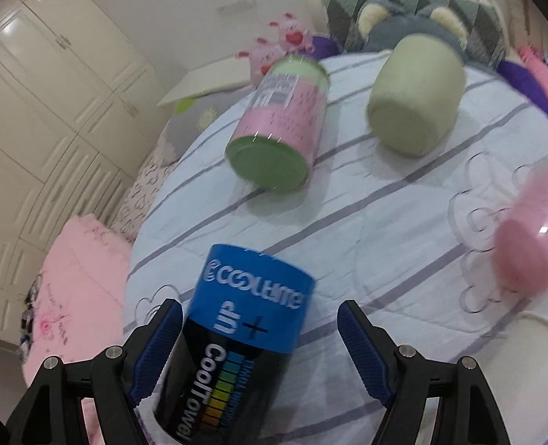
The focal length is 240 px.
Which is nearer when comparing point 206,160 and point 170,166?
point 206,160

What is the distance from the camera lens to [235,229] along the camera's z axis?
19.4 centimetres

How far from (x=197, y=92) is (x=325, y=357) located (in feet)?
4.068

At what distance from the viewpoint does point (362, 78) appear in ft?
0.782

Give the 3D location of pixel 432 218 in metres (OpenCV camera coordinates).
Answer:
(0.107, -0.005, 0.138)

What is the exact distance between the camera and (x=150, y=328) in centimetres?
8.0

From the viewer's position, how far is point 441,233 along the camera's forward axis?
0.431ft

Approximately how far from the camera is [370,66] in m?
0.248

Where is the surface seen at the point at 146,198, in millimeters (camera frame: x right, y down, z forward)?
(-612, -126, 1055)

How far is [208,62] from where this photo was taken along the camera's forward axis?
125.1cm

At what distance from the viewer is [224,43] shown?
108.3cm

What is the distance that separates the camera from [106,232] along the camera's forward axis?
791 millimetres

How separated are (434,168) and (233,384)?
0.626ft

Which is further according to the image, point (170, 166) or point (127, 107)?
point (127, 107)

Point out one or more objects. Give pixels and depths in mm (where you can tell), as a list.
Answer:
- white wardrobe (26, 108)
- pink cup (539, 226)
- pink-and-green cup (281, 127): 151 mm
- pale green cup (416, 104): 125 mm

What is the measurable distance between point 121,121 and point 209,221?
5.438 feet

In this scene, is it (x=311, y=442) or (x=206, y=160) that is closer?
(x=311, y=442)

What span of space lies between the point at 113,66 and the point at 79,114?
0.416 meters
